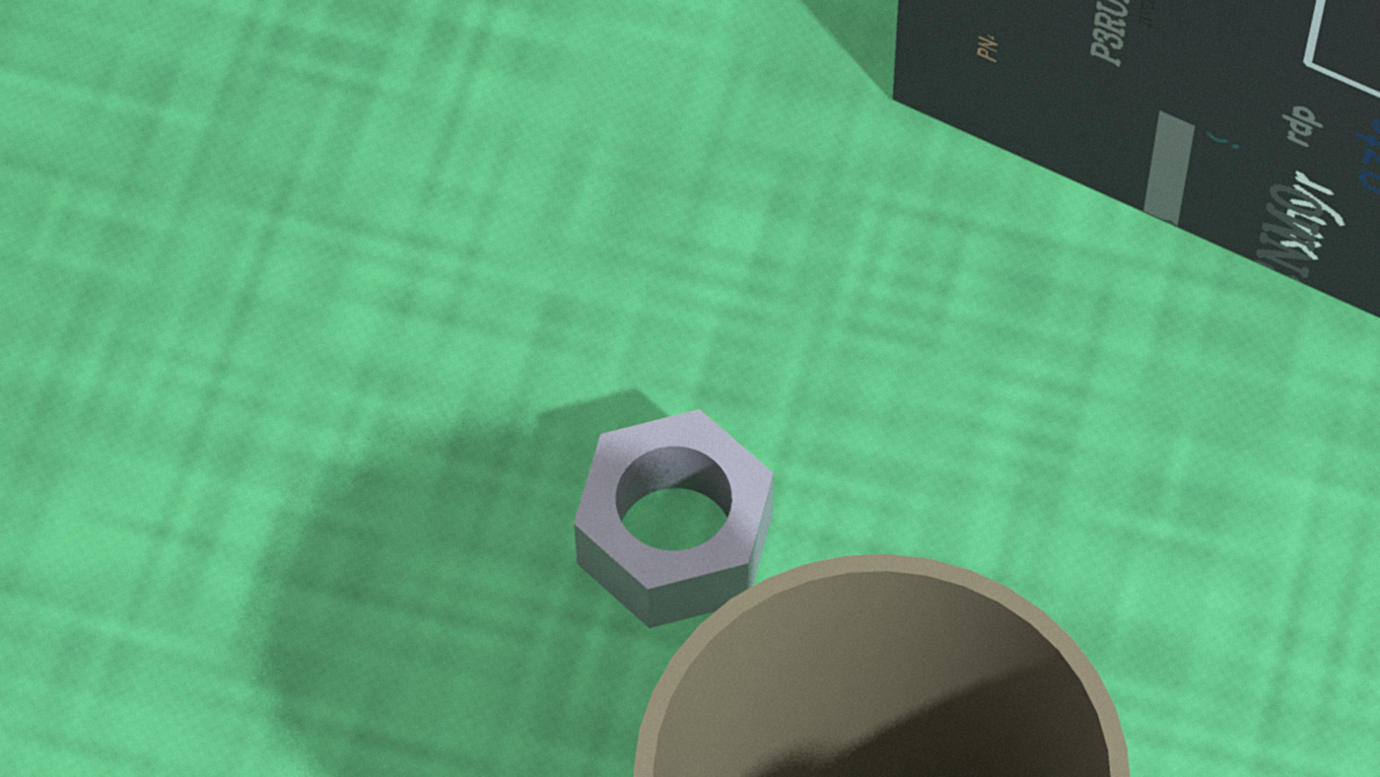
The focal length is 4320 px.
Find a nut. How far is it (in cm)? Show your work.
Position in the image: (666, 465)
Endpoints: (643, 623), (703, 413)
Apparent span = sqrt((703 - 643)^2 + (623 - 413)^2) = 218 px
True span: about 3.9 cm
Depth = focal length * true span / apparent span = 4320 * 3.9 / 218 = 77.3 cm
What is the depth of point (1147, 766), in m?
0.765
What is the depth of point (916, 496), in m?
0.790
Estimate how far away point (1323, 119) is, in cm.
76.0
